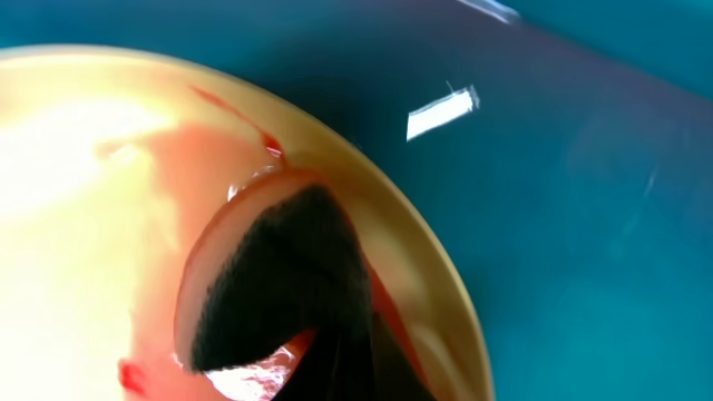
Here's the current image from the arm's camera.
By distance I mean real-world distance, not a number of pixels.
Please determine how far apart point [513, 38] and point [533, 281] are. Tell me briefly. Answer: Somewhere around 70 millimetres.
What distance is point [498, 383] from the camera at? Tell me briefly. Answer: Looks like 112 millimetres.
how far away is point [175, 233] from the camera in this shot
Tell me briefly. Answer: It's 105 millimetres away.
Camera-to-point [513, 38] range? Tell me briefly. Answer: I'd say 98 millimetres.
